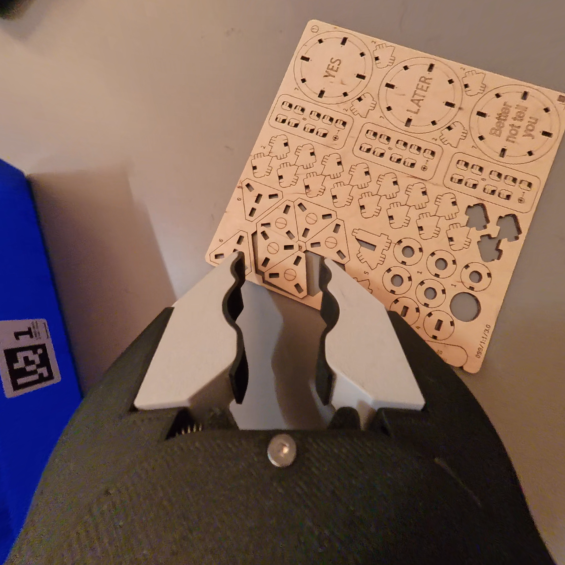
(1) Is the point at x=547, y=9 further back in the scene than the point at x=0, y=13?
Solution: no
(2) How far away from the viewer does the point at x=424, y=32 sit (centimeters)?
Solution: 16.8 centimetres from the camera.
(3) How far away from the viewer does the point at x=375, y=187 sit (centimeters)?
Solution: Around 16.0 centimetres.
(4) Roughly how far is the point at x=424, y=32 from the point at x=375, y=187 in the actual scene (centimeters)?
Solution: About 11.8 centimetres.
(5) What is the distance between the point at x=547, y=9 and the point at x=8, y=238, measured point to point (centimeters)?
Solution: The distance is about 37.8 centimetres.
(6) Any idea how far the point at x=0, y=13 is from the point at x=73, y=329 (centimeters)?
Solution: About 26.0 centimetres.
(7) how about the point at x=350, y=58, is it farther than 11 centimetres from the camera
Solution: yes
